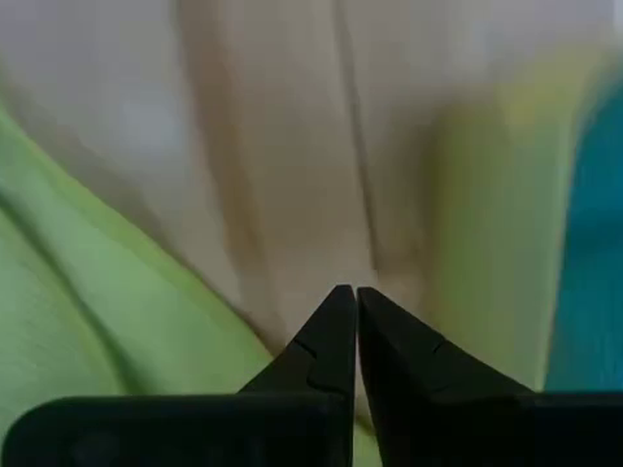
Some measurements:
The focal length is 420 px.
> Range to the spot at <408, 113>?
131mm.
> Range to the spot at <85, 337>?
128mm.
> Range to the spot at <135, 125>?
114mm.
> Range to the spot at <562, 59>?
131mm.
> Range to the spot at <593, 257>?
132mm.
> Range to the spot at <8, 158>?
113mm.
